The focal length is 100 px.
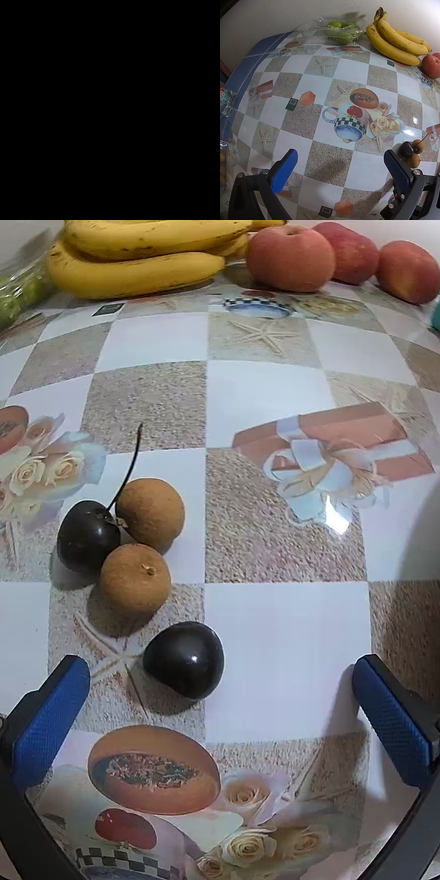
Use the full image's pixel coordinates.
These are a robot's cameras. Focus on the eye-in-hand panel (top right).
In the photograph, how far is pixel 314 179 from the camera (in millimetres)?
135

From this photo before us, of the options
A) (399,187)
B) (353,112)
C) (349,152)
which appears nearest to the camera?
(399,187)

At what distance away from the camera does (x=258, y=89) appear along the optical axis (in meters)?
0.218

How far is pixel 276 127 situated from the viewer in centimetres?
17.5

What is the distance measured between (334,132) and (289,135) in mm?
79

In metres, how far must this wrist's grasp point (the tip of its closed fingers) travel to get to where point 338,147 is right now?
0.028

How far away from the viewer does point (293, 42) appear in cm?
28.5

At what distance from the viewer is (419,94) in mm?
168

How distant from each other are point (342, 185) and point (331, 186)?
0.057 ft

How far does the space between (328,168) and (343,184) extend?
0.035 metres

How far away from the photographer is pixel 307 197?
122 mm

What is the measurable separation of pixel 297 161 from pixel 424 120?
25.4 cm

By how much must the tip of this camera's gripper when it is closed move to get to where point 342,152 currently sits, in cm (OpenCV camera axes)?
(0.6, 1.9, 2.2)

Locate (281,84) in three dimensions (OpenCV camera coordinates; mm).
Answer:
(-109, -58, 211)

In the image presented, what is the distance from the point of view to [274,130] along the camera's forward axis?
0.568 feet

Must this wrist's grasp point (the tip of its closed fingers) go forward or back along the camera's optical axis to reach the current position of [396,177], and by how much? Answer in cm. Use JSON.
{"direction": "back", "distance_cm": 6.2}

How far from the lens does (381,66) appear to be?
8.02 inches

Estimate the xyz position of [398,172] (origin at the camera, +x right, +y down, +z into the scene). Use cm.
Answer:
(5.9, 5.4, 6.4)

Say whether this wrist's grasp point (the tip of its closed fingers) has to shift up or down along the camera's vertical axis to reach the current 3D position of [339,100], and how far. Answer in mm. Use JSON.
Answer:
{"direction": "up", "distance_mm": 64}

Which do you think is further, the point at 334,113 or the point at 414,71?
the point at 414,71

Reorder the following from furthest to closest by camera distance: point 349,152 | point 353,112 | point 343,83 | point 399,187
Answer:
point 343,83
point 353,112
point 349,152
point 399,187

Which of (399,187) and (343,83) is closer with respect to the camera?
(399,187)

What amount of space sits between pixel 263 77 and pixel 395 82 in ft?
1.057

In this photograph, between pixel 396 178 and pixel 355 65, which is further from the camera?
pixel 355 65

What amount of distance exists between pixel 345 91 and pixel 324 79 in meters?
0.049

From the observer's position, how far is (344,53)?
8.96 inches

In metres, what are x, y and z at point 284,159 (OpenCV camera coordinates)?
(-0.044, 0.045, 0.083)
